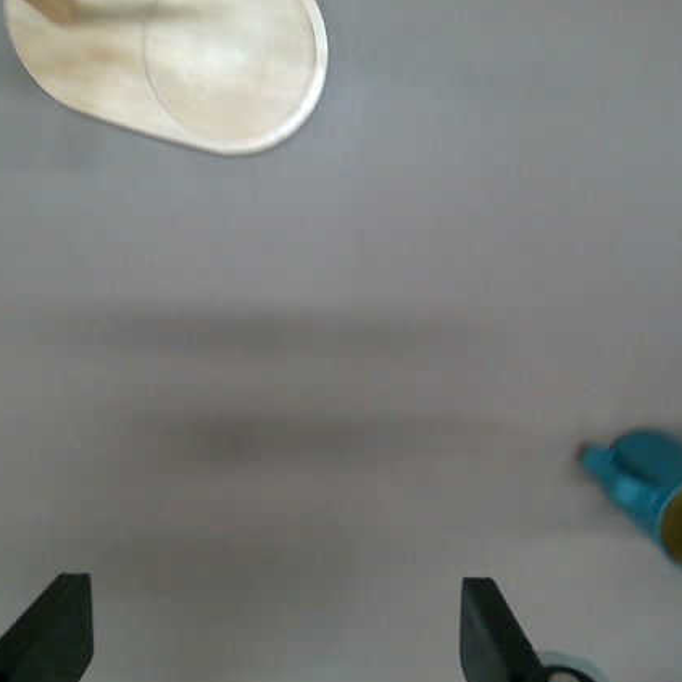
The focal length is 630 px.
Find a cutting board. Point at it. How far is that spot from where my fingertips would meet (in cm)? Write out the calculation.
Where the fingertips would meet: at (278, 588), depth ≈ 16.4 cm
Cutting board: at (200, 54), depth ≈ 43.1 cm
Forward = object depth - fingertip depth = 43.1 - 16.4 = 26.7 cm
Right of the fingertips ≈ -7.1 cm
Down from the fingertips ≈ -26.9 cm
Distance = sqrt(forward^2 + right^2 + down^2) = sqrt(26.7^2 + (-7.1)^2 + (-26.9)^2) = 38.6 cm
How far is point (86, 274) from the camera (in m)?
0.469
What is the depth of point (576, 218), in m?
0.482
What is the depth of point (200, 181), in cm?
45.8
